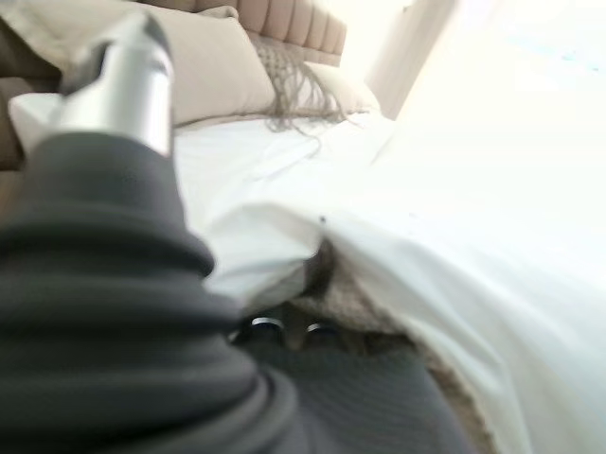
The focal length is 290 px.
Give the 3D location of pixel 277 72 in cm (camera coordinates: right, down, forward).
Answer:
(-2.2, -47.8, 105.7)

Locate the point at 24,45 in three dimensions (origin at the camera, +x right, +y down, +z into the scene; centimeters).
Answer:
(-54.8, -34.1, 64.2)

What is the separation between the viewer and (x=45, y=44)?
626 mm

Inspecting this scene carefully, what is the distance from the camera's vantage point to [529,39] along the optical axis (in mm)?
2295

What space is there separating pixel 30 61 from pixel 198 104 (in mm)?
351

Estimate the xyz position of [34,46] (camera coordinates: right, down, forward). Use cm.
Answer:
(-51.4, -33.1, 62.8)

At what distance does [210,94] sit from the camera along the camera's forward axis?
30.97 inches

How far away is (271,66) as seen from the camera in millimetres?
1072

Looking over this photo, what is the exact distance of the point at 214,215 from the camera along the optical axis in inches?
18.82

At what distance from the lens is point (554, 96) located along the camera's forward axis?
2.38 meters

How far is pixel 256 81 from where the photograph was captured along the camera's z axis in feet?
3.10

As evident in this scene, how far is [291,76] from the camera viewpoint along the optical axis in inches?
42.19

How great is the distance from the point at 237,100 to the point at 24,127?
0.49 metres

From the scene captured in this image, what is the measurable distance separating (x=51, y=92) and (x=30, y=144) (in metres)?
0.15

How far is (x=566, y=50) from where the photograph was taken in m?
2.22
